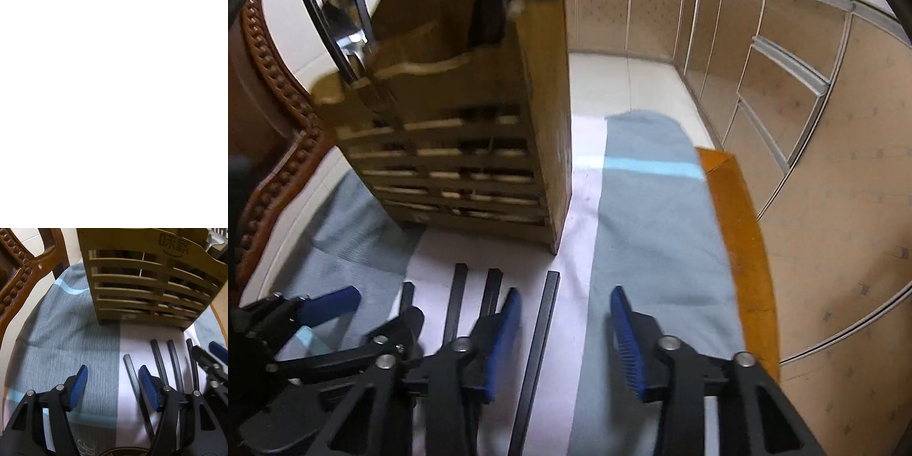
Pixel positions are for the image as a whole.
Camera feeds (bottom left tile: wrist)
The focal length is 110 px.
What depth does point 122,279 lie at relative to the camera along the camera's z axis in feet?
0.27

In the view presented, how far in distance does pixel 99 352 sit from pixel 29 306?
0.15m

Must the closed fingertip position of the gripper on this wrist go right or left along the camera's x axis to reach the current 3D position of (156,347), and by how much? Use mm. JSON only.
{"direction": "right", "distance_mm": 55}

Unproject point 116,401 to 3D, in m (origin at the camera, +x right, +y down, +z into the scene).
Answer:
(0.002, 0.066, 0.106)

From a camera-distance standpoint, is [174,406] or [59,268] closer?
[174,406]

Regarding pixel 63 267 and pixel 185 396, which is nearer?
pixel 185 396

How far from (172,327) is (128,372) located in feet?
0.31

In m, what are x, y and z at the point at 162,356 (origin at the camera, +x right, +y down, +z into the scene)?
(0.062, 0.018, 0.129)

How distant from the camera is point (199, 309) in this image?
9.9cm

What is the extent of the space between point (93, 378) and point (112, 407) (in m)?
0.04

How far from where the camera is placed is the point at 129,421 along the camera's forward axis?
0.311 feet

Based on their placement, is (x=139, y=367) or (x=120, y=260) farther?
(x=139, y=367)

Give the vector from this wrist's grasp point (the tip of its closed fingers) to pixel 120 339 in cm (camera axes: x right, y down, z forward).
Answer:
(0.9, -3.5, 0.8)

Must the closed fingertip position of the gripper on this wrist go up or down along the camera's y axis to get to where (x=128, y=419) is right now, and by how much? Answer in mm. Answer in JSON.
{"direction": "down", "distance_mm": 54}

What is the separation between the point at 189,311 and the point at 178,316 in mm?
17

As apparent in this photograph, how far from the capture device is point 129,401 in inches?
4.17

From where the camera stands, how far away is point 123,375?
4.71 inches

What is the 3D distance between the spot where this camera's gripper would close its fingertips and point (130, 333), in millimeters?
49

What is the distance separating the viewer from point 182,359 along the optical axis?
0.12 metres

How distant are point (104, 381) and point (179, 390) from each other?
0.09m

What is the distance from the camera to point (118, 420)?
96 millimetres

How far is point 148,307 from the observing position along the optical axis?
11.1 centimetres

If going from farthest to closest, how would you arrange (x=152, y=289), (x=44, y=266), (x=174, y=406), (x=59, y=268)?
(x=59, y=268), (x=44, y=266), (x=152, y=289), (x=174, y=406)

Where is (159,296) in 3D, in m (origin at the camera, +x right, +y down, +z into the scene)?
(0.047, -0.045, 0.095)

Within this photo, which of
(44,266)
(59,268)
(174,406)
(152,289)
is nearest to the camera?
(174,406)

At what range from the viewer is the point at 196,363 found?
0.12 meters

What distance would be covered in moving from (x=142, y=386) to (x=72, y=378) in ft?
0.25
